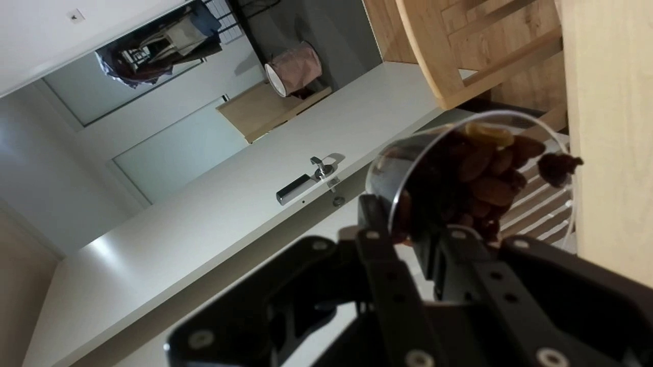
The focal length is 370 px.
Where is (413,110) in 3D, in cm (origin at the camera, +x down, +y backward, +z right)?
(-35.7, -180.8, 41.1)

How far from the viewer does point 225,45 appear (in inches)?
178.47

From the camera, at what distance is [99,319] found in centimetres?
153.5

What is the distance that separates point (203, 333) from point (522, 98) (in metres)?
1.88

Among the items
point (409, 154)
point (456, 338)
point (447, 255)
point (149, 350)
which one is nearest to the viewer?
point (456, 338)

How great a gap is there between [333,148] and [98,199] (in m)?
3.74

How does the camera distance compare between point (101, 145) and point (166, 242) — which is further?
point (101, 145)

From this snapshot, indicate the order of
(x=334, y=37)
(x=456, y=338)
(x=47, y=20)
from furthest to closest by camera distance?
(x=334, y=37) > (x=47, y=20) > (x=456, y=338)

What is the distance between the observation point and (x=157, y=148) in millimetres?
4581

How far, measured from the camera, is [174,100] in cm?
448.2

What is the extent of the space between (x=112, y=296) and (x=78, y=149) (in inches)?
130.43

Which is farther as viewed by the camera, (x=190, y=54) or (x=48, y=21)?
(x=190, y=54)

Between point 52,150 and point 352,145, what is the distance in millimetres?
3794

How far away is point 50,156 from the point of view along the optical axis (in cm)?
395.9

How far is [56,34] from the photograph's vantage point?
5.624 feet

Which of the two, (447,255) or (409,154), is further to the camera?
(409,154)

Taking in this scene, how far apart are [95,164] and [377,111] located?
380.9 centimetres

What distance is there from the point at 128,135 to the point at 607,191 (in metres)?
4.72

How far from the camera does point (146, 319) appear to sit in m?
1.54

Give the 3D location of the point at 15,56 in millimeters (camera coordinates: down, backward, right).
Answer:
(-574, -1680, -1404)

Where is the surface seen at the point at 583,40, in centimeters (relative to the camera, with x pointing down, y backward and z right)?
(-20.7, -54.0, 36.6)

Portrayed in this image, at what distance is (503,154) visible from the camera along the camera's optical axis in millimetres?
164

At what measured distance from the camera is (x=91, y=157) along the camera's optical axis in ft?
14.12
